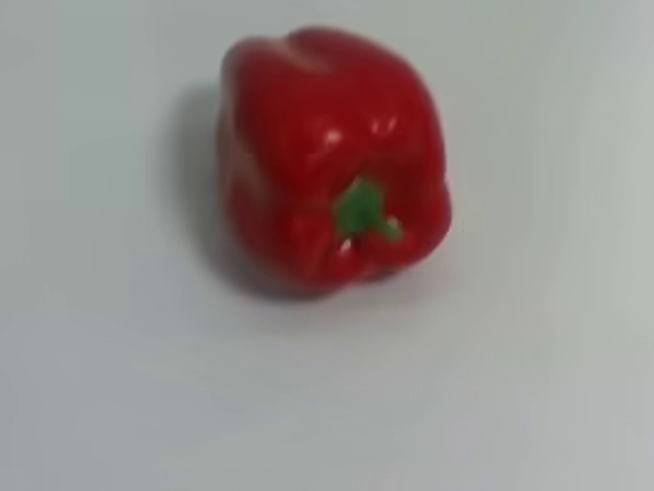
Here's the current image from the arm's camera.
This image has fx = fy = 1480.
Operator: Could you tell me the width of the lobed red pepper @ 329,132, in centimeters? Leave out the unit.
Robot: 7.1
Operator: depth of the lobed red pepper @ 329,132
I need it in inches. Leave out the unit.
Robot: 17.5
